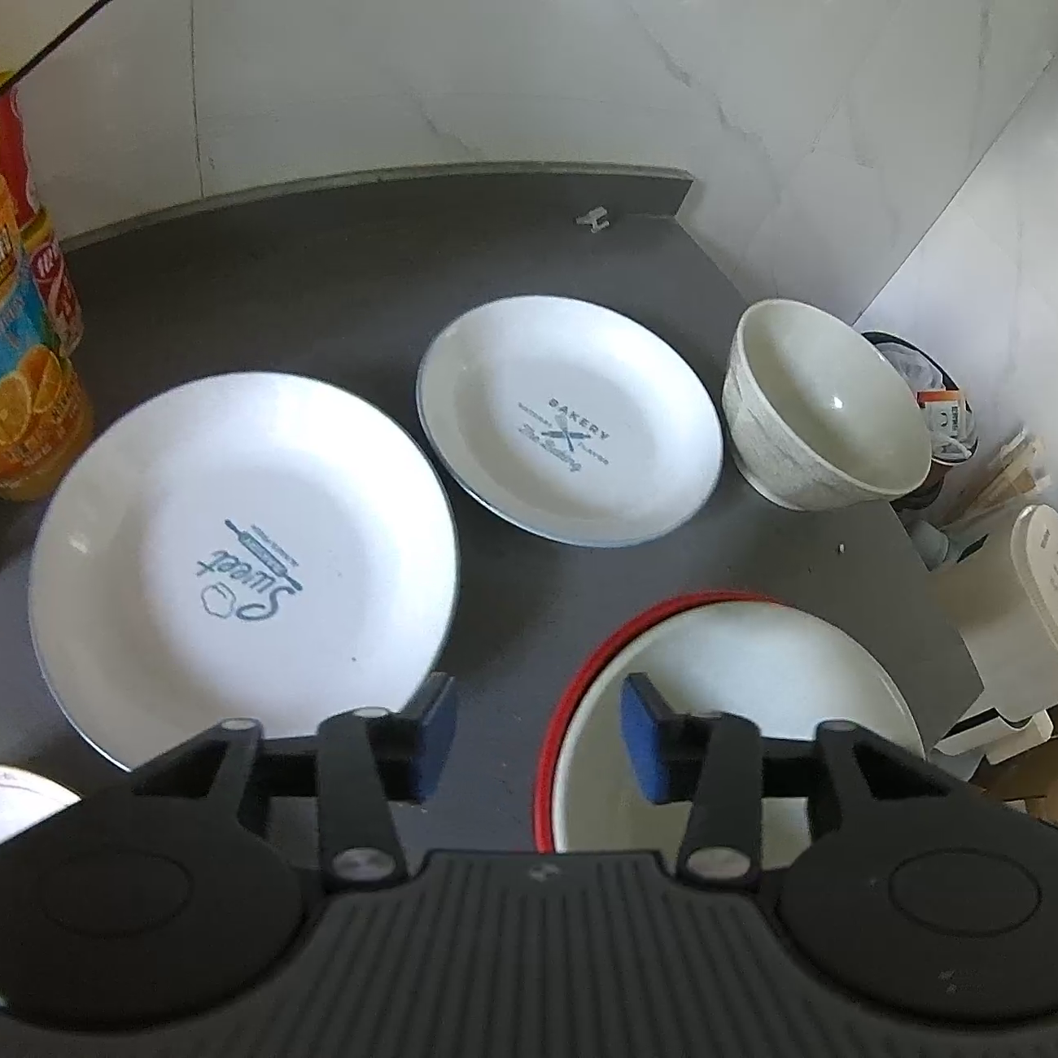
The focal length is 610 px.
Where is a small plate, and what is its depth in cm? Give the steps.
Position in the image: (554, 409)
Endpoints: (428, 349), (711, 491)
Span in the image = √((711 − 428)² + (491 − 349)²) = 317 px
True span ≈ 17.7 cm
Depth = focal length × true span ÷ span in the image = 610 × 17.7 ÷ 317 = 34.1 cm
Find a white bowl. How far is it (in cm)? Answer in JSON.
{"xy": [825, 424], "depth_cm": 41.0}
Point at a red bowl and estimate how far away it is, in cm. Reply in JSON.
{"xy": [662, 611], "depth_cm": 21.9}
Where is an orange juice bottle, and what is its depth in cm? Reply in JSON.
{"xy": [25, 442], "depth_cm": 22.1}
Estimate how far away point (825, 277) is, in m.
0.773
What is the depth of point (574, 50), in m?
0.338
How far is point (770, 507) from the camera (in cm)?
38.4
